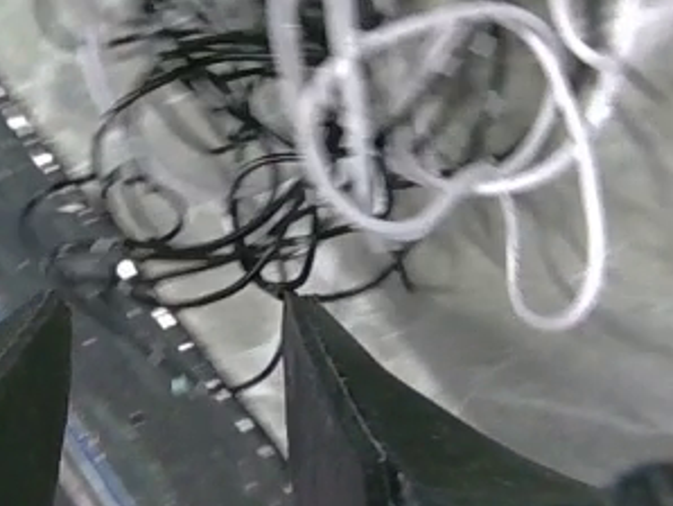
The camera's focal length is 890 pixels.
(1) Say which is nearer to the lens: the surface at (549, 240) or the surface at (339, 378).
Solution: The surface at (339, 378).
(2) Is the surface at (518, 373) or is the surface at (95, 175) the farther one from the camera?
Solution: The surface at (95, 175).
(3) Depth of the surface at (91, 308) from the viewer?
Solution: 23.2 cm.
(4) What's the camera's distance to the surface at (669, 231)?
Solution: 14.2 cm.
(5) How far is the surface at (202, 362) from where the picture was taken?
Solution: 21.3 cm.
